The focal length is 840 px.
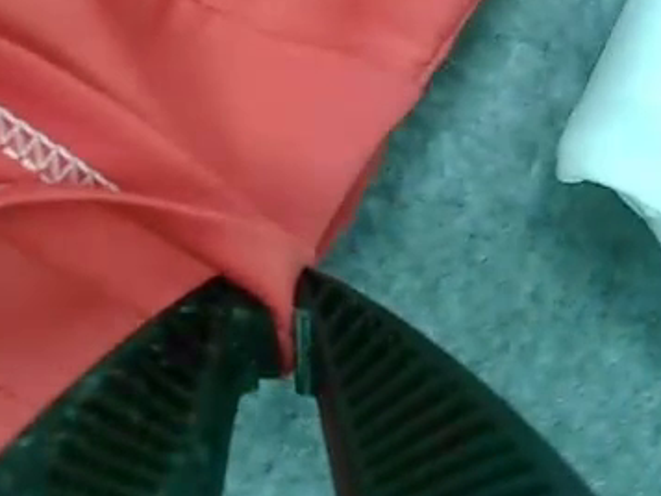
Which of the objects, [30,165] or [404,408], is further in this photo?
[30,165]

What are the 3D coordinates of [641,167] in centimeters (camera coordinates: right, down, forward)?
(6.0, -1.5, 16.0)

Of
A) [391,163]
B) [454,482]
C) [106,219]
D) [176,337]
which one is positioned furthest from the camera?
[391,163]

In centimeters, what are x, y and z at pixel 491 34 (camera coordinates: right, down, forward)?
(3.6, -4.7, 18.2)

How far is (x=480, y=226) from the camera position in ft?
0.621

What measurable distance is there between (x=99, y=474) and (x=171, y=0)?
84 mm

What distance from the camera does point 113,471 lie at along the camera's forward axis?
0.092 m

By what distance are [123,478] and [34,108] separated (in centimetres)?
6.6

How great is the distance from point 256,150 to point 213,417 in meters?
0.053

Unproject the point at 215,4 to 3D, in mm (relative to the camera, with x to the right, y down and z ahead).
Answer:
(-20, -43, 145)

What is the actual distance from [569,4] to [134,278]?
0.114 m

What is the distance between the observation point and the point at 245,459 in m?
0.182

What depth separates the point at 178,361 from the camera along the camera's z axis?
0.112 m

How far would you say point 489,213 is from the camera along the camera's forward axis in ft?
0.622

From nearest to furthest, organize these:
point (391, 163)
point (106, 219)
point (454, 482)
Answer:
1. point (454, 482)
2. point (106, 219)
3. point (391, 163)

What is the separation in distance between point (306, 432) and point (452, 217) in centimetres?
5.6

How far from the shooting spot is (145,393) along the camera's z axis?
0.343 ft

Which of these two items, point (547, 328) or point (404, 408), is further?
point (547, 328)

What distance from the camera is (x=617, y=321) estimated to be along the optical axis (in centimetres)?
20.4

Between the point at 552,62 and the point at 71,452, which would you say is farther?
the point at 552,62

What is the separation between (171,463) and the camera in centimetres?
9.4

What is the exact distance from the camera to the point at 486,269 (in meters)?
0.191

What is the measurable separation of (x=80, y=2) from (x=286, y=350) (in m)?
0.065
